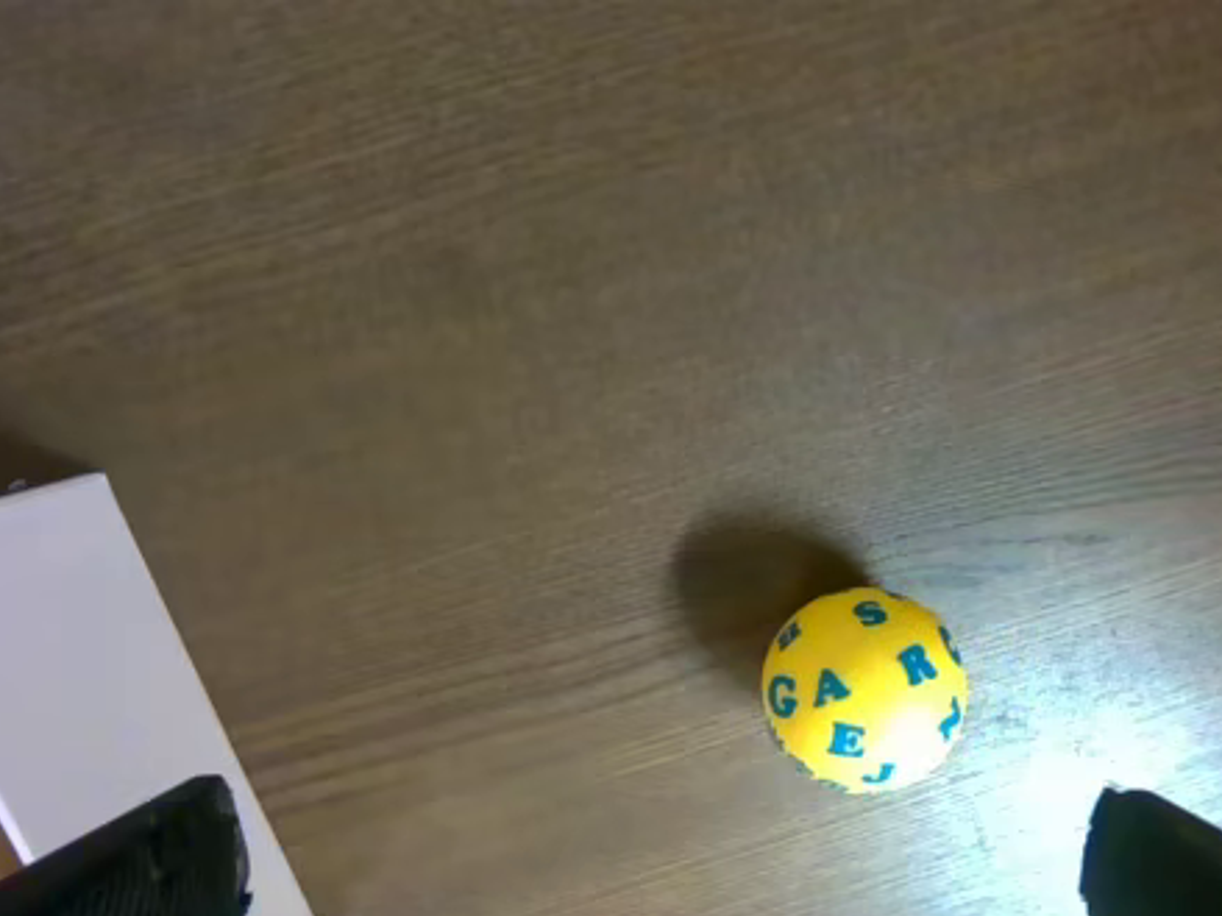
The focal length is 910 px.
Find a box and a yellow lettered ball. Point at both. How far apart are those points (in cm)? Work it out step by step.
Box: at (6, 580), depth ≈ 24.6 cm
Yellow lettered ball: at (867, 680), depth ≈ 26.6 cm
Gap across the image ≈ 24.2 cm
Depth gap = 26.6 - 24.6 = 2.0 cm
Total distance = √(gap across the image² + depth gap²) = √(24.2² + 2.0²) = 24.3 cm
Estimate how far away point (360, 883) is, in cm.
32.3
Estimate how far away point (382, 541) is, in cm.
30.4
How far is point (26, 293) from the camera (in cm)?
28.1
